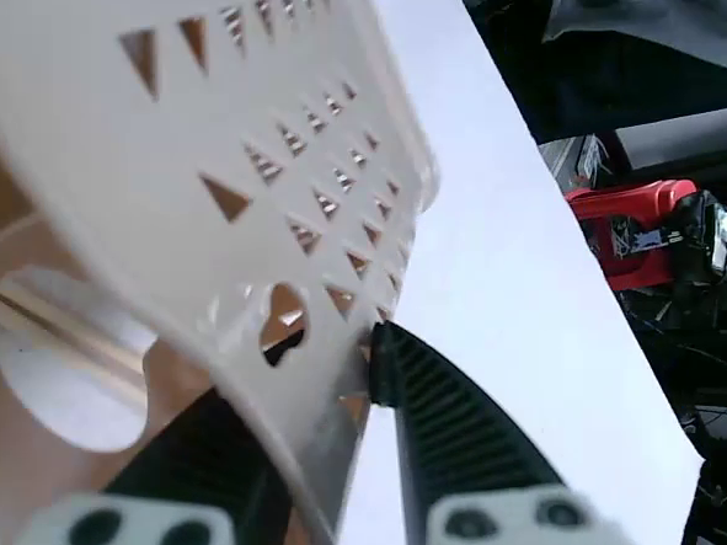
Report the depth value at the surface at 156,466. Answer in a sentence.

The surface at 156,466 sits 89 millimetres from the camera.

What's the distance from my viewpoint to the surface at 409,68? Answer in a sentence.

By my estimate, the surface at 409,68 is 311 millimetres from the camera.

How far is it from the surface at 156,466 over to the surface at 70,417? Answer in a sentence.

Measured in 3D, the distance from the surface at 156,466 to the surface at 70,417 is 113 millimetres.

Please report the distance between the lens and the surface at 497,190. Answer in a sentence.

The depth at the surface at 497,190 is 367 millimetres.

